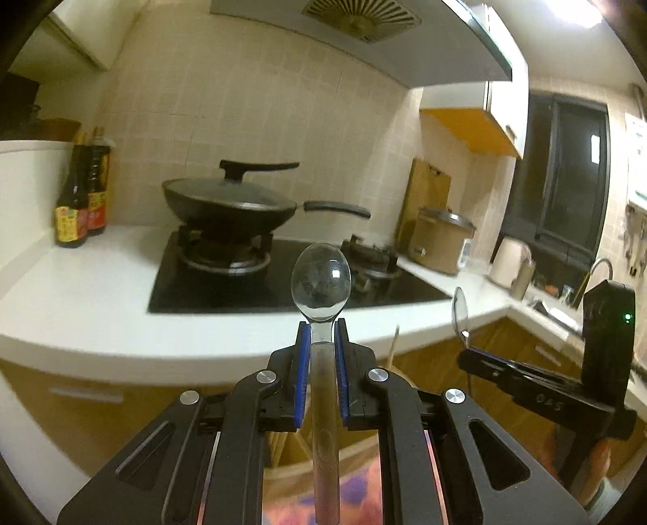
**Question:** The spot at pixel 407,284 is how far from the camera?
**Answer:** 68.1 cm

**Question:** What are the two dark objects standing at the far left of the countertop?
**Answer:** They are two bottles with colourful labels.

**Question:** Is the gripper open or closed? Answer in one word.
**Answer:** Closed

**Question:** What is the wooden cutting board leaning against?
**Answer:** The cutting board is leaning against the tiled wall.

